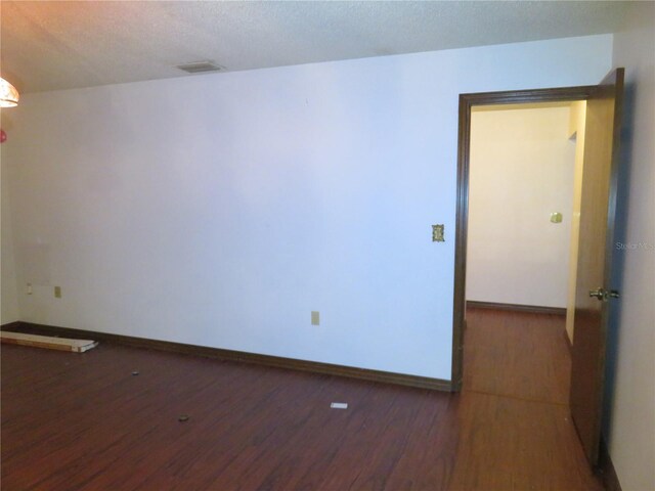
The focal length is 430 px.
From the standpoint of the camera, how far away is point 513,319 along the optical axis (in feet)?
16.0

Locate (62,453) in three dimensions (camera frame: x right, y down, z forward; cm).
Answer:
(-146, 115, 238)

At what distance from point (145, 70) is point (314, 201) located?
168cm

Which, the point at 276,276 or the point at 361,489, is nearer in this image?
the point at 361,489

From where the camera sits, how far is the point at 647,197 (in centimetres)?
180

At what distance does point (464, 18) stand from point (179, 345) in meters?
3.40

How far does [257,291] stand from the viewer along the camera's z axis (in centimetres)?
360

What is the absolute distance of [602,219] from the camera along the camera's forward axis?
82.0 inches

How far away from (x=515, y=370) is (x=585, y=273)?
1299 millimetres

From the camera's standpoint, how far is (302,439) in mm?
2512

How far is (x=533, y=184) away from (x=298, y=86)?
3.22m

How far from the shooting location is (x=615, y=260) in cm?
223

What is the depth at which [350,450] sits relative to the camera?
240 cm

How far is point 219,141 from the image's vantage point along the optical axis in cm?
356

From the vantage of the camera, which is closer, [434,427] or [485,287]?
[434,427]

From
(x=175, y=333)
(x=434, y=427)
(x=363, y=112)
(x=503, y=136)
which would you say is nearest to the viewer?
(x=434, y=427)

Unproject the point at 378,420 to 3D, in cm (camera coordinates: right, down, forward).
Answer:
(32, 110, 271)

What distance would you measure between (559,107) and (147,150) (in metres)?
4.36

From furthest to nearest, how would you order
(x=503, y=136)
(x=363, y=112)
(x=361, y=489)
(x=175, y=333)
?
(x=503, y=136) > (x=175, y=333) > (x=363, y=112) > (x=361, y=489)

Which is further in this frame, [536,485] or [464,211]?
[464,211]

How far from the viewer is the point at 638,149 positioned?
196 cm

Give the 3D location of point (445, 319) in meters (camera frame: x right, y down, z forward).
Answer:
(0.85, 0.53, 3.09)

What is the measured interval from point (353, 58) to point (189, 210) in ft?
6.07
